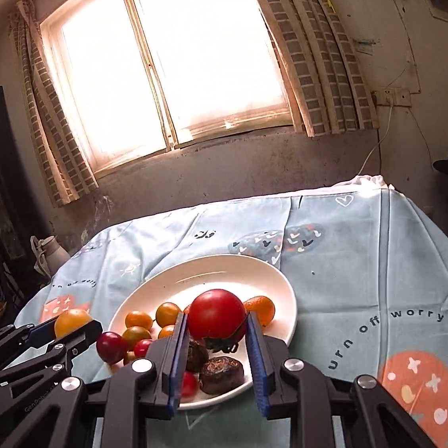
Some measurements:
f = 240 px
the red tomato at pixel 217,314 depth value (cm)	10.9
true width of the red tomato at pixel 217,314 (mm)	28
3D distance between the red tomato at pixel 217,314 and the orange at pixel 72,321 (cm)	14.1
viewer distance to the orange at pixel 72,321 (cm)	17.3
